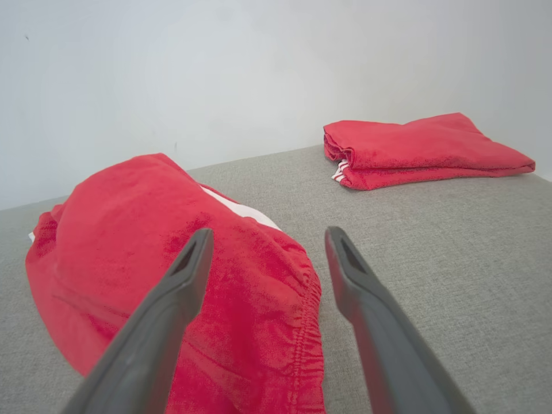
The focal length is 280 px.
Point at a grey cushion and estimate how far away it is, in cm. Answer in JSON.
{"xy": [509, 268], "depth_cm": 19.7}
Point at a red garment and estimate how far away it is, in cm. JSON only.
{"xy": [432, 148], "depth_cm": 30.5}
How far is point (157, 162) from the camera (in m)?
0.201
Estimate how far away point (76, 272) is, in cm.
15.7
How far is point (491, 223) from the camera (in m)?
0.236
